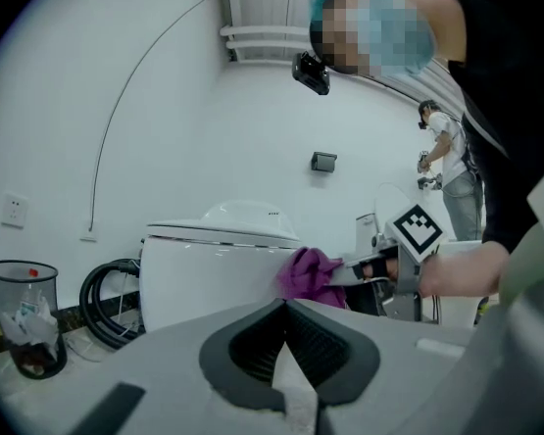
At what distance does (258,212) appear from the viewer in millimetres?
689

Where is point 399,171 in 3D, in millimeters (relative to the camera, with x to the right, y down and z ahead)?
(1168, -447, 1061)

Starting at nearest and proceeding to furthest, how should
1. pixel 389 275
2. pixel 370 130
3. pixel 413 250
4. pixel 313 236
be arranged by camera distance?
pixel 413 250
pixel 389 275
pixel 313 236
pixel 370 130

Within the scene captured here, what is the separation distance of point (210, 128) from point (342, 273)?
1.485 m

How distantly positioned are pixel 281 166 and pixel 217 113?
859 mm

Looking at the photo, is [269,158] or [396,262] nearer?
[396,262]

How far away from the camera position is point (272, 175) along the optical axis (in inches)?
42.60

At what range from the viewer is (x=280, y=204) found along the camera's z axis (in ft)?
3.420

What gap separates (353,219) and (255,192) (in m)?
0.754

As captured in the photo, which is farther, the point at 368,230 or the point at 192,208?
the point at 192,208

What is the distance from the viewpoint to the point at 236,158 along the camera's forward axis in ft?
3.663

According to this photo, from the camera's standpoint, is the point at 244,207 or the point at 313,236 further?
the point at 313,236

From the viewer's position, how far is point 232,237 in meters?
0.188

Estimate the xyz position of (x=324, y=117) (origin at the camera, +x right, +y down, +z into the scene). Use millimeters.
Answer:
(471, -944, 1178)

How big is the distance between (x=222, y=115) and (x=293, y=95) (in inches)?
28.51

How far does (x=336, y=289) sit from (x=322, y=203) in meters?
0.927

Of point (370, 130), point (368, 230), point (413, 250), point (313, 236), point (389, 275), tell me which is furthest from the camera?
point (370, 130)

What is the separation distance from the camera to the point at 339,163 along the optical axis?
1.086 meters

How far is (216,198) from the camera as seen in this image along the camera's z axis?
41.86 inches

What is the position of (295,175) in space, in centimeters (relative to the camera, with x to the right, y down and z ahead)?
(17.3, -31.4, 107.6)

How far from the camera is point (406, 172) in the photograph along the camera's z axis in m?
1.058

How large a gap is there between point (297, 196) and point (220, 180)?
59.1 centimetres

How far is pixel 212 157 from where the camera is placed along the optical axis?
3.697ft
